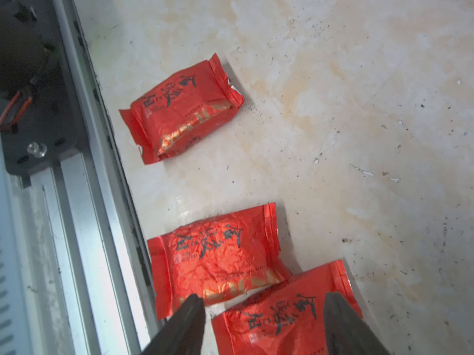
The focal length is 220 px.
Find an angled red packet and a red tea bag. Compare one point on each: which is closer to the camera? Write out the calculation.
Angled red packet: at (195, 101), depth: about 17.7 cm
Red tea bag: at (216, 258), depth: about 15.3 cm
Compare the depths: 15.3 < 17.7
Answer: red tea bag
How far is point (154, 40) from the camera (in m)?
0.222
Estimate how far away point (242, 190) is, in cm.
18.4
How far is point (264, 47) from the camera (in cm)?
21.0
